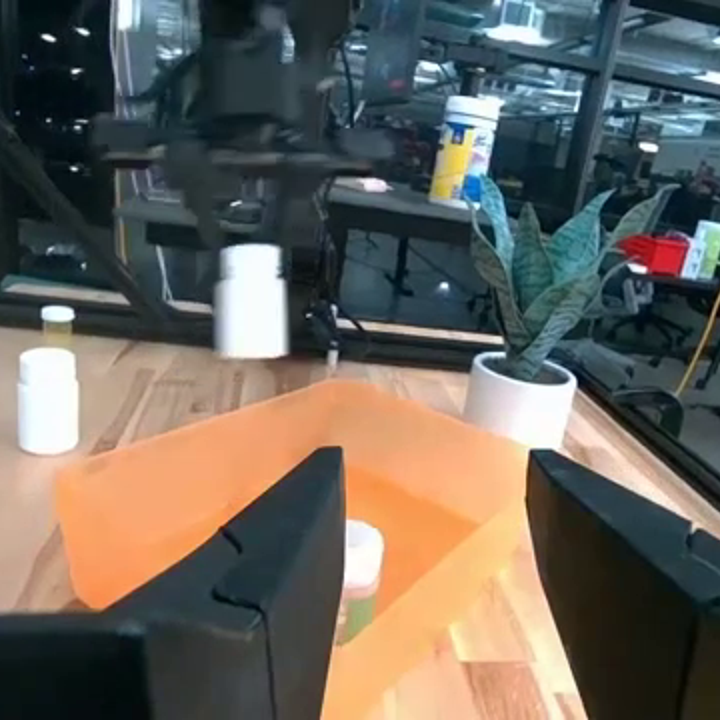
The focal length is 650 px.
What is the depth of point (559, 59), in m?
3.330
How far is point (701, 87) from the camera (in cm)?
343.8
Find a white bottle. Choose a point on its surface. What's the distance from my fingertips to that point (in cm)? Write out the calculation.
Where the fingertips would meet: at (444, 471), depth ≈ 10.9 cm
White bottle: at (49, 381), depth ≈ 44.8 cm
Forward = object depth - fingertip depth = 44.8 - 10.9 = 33.9 cm
Right of the fingertips ≈ -24.2 cm
Down from the fingertips ≈ -0.4 cm
Straight-line distance = √(forward² + right² + down²) = √(33.9² + (-24.2)² + (-0.4)²) = 41.7 cm
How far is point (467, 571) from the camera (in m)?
0.349
